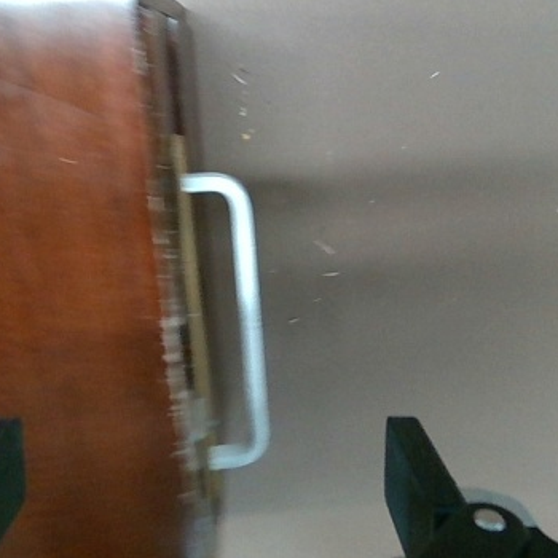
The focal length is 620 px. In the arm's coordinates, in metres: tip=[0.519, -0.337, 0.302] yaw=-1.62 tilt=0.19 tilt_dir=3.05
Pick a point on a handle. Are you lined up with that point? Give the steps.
Handle: pixel (238, 198)
Where the gripper would land: (229, 179)
Offset right in the image ≈ 0.009 m
Offset up in the image ≈ 0.022 m (measured parallel to the ground, though from here the point appears below the landing spot)
Image right, in the arm's axes = (cos(yaw), sin(yaw)) = (cos(-1.62), sin(-1.62)) = (-0.049, -0.999)
Image up, in the arm's axes = (-sin(yaw), cos(yaw)) = (0.999, -0.049)
Move = offset right × image right + offset up × image up = 0.009 × (-0.049, -0.999) + 0.022 × (0.999, -0.049) = (0.022, -0.010) m
Goal = tip + move = (0.519, -0.337) + (0.022, -0.010) = (0.541, -0.347) m
Length of the move = √(0.022² + (-0.010)²) = 0.024 m
Lined up (within 0.02 m)? 0.024 ≥ 0.02, so no
